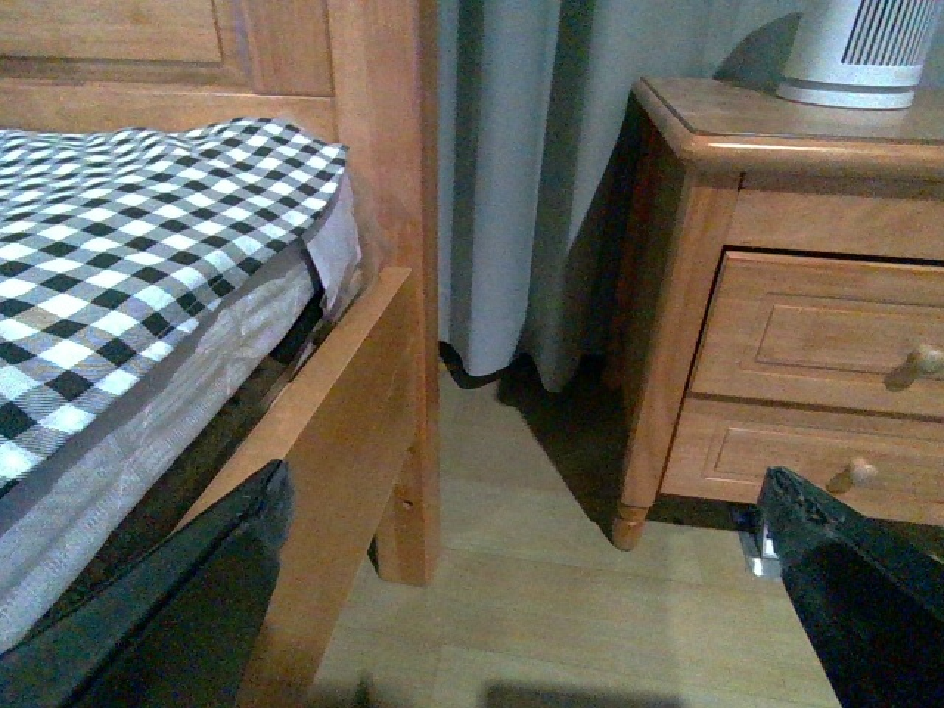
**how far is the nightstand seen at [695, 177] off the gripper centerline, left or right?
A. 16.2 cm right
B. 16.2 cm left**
A

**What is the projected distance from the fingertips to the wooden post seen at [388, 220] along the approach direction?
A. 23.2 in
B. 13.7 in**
B

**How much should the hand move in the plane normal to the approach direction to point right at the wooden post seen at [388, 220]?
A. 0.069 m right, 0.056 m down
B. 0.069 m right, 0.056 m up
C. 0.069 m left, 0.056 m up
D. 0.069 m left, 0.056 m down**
D

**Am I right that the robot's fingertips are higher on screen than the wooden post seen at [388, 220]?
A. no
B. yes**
A

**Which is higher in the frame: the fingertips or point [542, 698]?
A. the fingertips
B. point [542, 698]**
A

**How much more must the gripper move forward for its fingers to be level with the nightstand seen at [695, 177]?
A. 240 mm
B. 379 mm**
B

